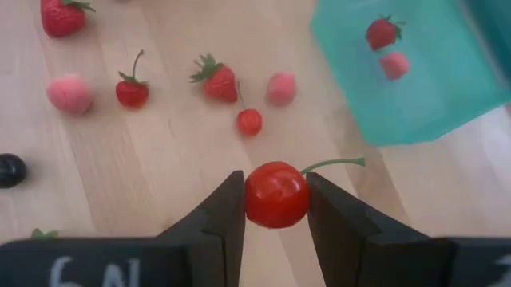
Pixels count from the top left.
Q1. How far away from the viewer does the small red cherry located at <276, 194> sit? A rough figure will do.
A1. Approximately 4 inches

